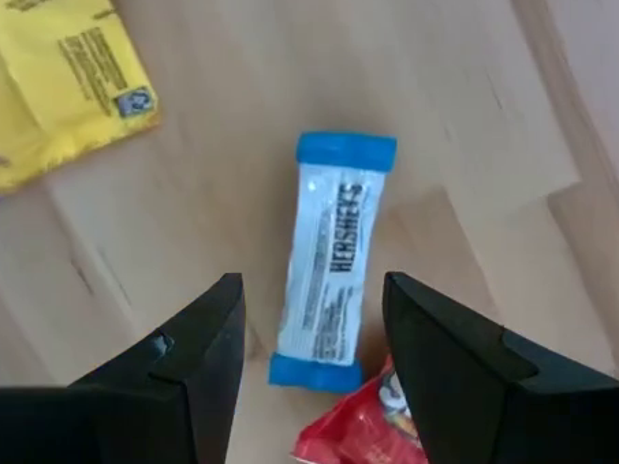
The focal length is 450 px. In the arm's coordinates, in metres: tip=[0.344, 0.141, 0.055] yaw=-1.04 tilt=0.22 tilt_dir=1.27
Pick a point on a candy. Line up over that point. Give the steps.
Candy: pixel (334, 259)
Where the gripper would land: (334, 251)
Gap right in the image ≈ 0.000 m
Gap up in the image ≈ -0.002 m
Image right, in the arm's axes = (cos(yaw), sin(yaw)) = (cos(-1.04), sin(-1.04)) = (0.506, -0.862)
Image up, in the arm's axes = (-sin(yaw), cos(yaw)) = (0.862, 0.506)
Move = gap right × image right + gap up × image up = 0.000 × (0.506, -0.862) + (-0.002) × (0.862, 0.506) = (-0.002, -0.001) m
Target = tip + move = (0.344, 0.141) + (-0.002, -0.001) = (0.342, 0.140) m
Distance to move = √((-0.002)² + (-0.001)²) = 0.002 m
Lined up before the move (within 0.02 m)? 0.002 < 0.02, so yes
